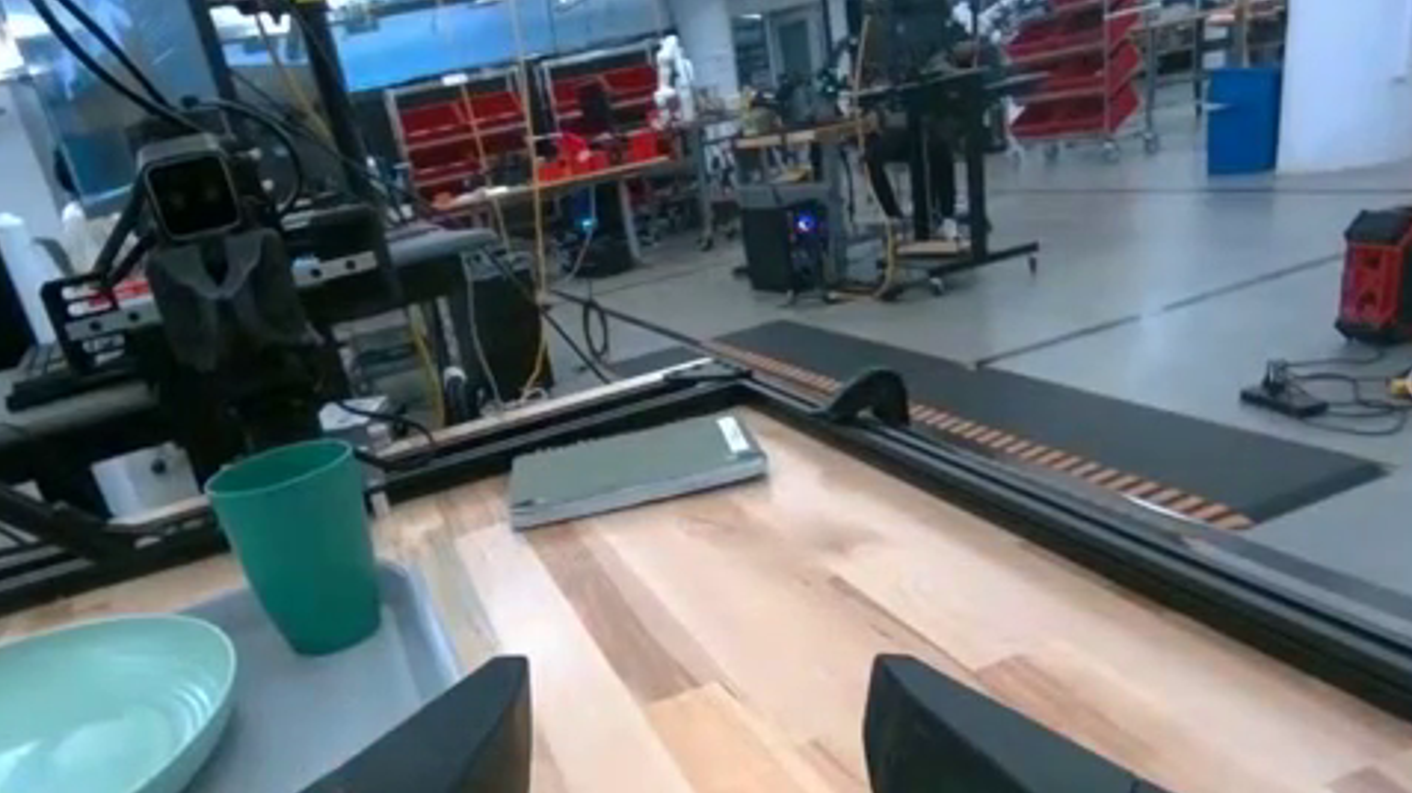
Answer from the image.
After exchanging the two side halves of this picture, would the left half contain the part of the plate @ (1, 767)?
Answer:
no
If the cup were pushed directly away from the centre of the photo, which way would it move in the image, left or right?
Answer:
left
